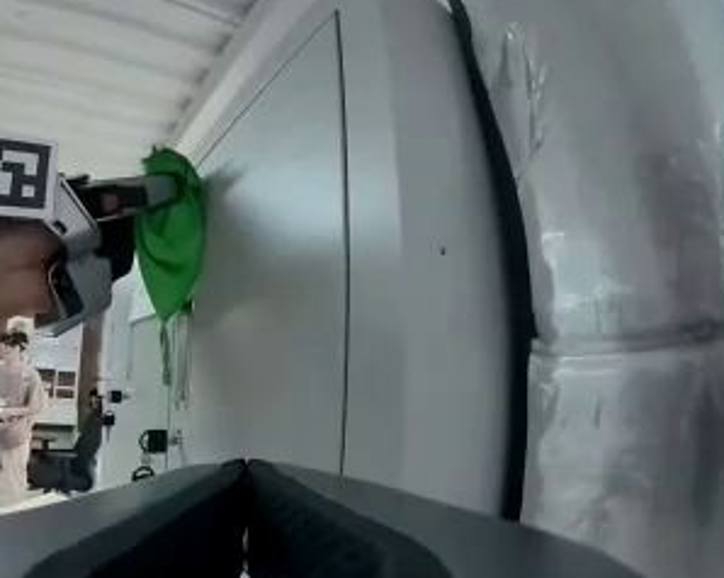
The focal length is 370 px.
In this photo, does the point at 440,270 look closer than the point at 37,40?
Yes

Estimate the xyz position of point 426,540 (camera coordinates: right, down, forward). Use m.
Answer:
(0.016, 0.053, 0.072)

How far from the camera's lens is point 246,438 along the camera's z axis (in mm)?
210

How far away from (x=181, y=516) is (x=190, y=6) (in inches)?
64.34

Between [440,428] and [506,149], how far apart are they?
0.14 m

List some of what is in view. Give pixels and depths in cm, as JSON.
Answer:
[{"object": "door", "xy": [287, 278], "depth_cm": 19.9}, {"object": "cloth", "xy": [171, 231], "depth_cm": 30.1}]

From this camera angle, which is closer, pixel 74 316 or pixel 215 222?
pixel 74 316

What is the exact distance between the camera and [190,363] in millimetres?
295

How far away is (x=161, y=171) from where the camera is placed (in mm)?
288

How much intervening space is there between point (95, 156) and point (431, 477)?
2.77 m

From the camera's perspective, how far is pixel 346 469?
5.83 inches

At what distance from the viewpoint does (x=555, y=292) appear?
0.561 ft

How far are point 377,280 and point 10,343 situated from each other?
3150mm

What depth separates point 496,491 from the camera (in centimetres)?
17.0

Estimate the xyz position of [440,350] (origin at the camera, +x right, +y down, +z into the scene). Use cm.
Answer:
(3.2, 2.4, 15.0)

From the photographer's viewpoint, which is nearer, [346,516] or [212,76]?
[346,516]

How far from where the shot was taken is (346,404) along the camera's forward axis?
0.15 metres

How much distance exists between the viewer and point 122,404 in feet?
1.73
